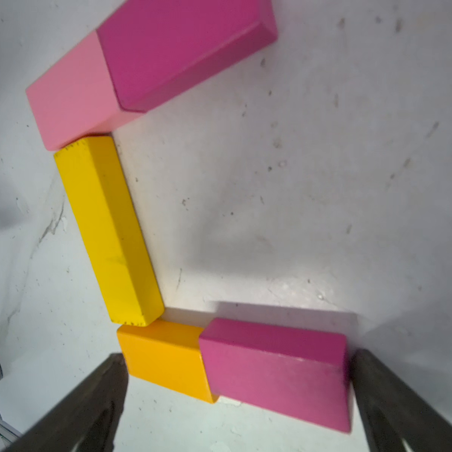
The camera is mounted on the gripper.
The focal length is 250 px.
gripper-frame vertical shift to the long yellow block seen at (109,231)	up 2.9 cm
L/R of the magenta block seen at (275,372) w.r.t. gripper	right
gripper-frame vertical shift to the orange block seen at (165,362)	down 2.8 cm
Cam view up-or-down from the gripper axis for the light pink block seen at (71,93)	up
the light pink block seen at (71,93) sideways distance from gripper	left 7.2 cm
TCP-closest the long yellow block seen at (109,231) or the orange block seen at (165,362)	the orange block
